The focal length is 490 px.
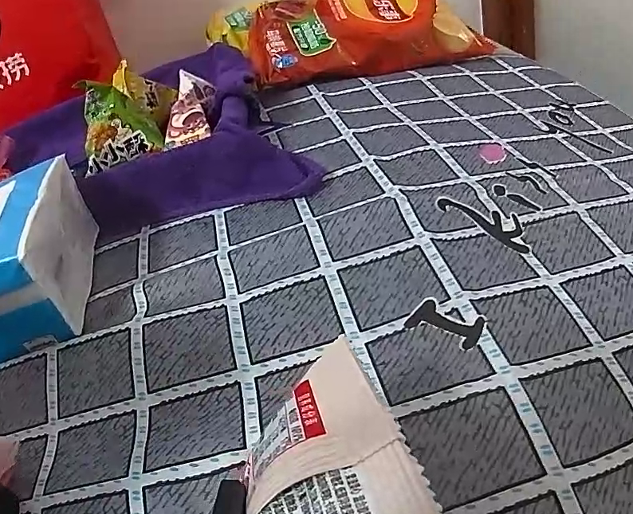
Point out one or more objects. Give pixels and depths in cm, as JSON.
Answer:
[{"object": "orange chips bag", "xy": [354, 29], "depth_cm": 37.4}, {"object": "white snack packet", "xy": [339, 467], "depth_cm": 7.6}, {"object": "purple cloth", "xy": [194, 180], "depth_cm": 25.8}]

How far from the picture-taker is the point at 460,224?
218mm

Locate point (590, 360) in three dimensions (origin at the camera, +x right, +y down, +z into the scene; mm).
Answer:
(97, 31, 151)

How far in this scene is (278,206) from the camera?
0.25 meters

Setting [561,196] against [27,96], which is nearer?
[561,196]

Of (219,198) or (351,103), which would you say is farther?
(351,103)

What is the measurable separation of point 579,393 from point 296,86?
1.036ft

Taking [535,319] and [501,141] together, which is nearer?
[535,319]

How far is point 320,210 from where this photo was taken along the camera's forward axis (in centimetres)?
24.2

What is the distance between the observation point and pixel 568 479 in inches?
4.69

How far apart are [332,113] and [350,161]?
7.2 cm

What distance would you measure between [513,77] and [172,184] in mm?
282

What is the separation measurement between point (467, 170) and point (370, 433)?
0.658 feet

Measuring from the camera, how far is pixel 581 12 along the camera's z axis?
1.492 feet

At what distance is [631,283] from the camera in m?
0.18

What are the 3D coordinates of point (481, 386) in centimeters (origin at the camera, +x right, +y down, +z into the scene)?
(5.4, 4.0, 15.0)

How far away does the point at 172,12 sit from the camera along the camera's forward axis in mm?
509

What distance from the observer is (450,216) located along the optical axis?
223mm
